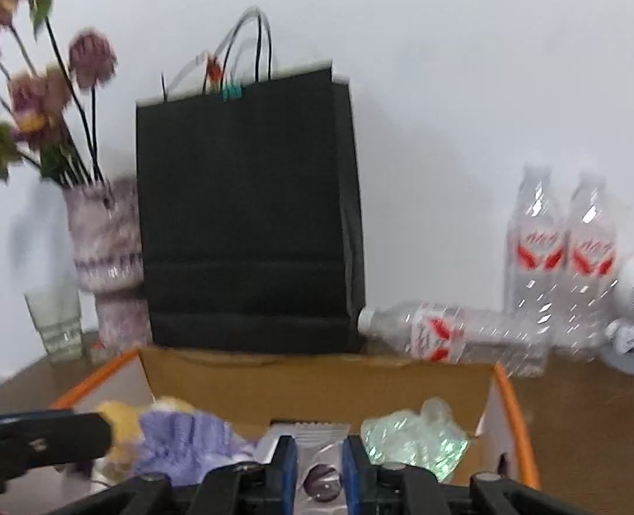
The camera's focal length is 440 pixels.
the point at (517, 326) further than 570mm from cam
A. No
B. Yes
A

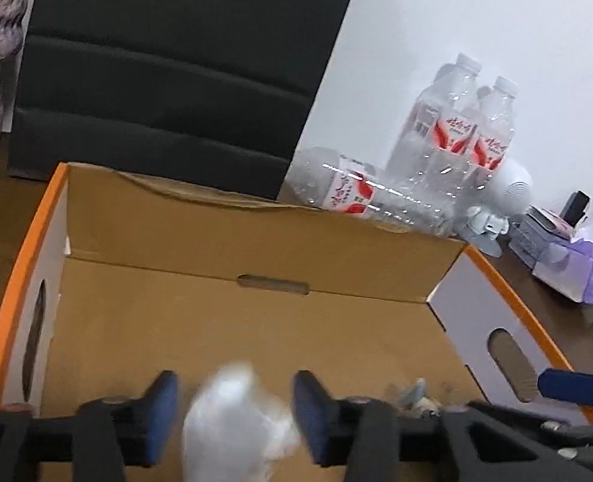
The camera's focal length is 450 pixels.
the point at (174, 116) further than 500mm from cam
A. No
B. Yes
A

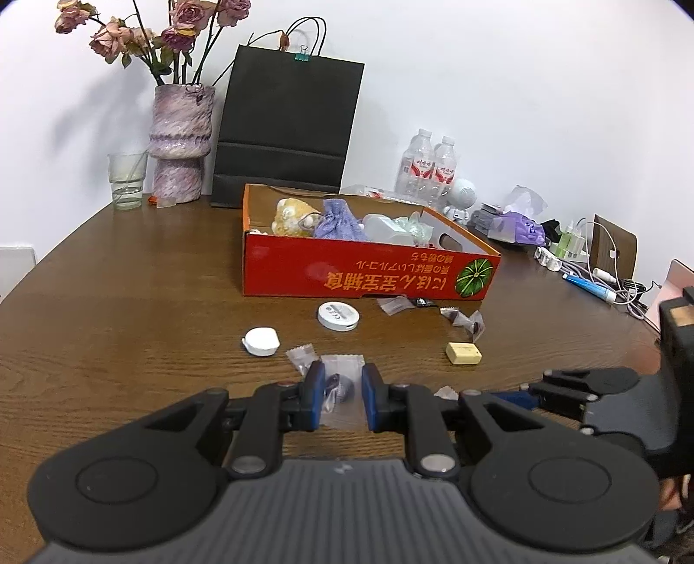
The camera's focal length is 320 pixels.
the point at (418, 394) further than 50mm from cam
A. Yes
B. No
A

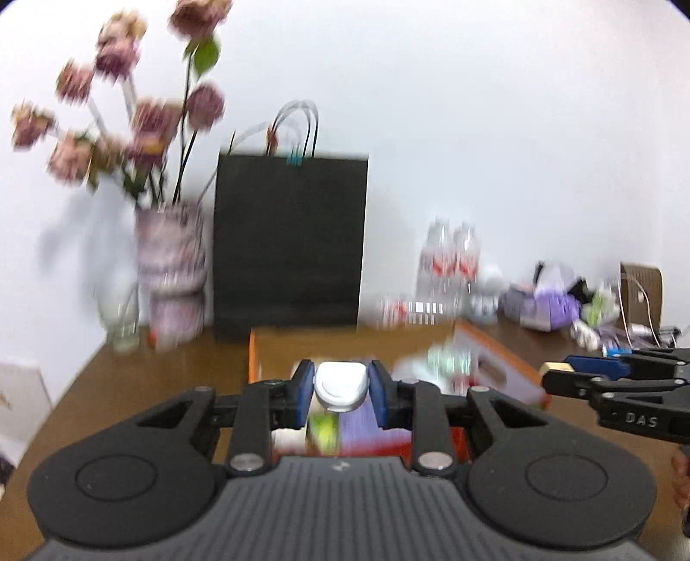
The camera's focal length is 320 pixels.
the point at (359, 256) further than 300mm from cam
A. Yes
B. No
A

